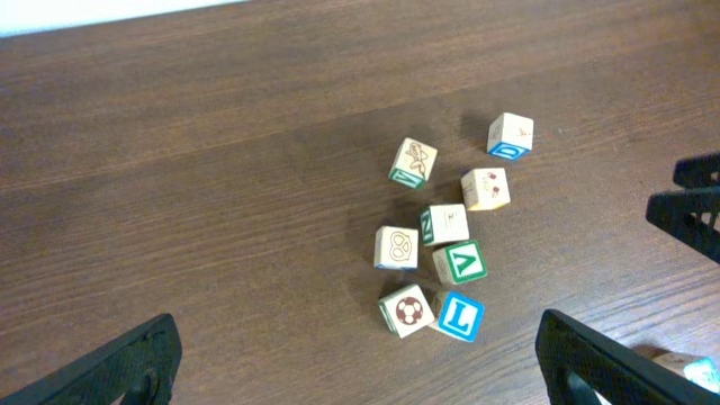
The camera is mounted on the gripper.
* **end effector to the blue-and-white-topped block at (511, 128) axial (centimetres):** 25.9
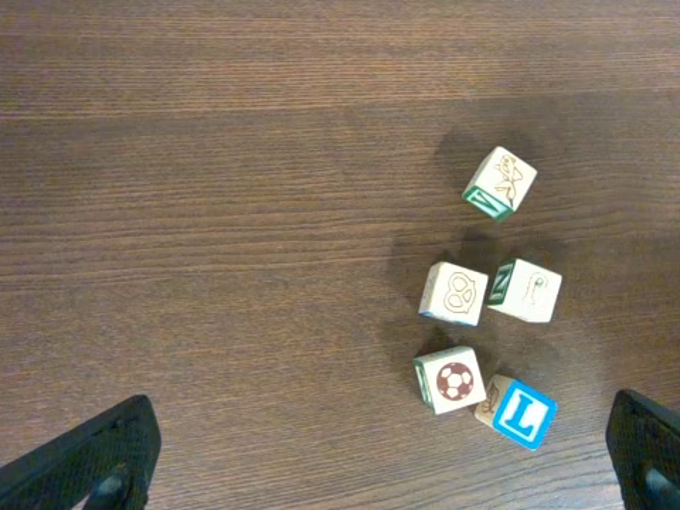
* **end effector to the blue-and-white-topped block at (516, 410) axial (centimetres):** 12.3
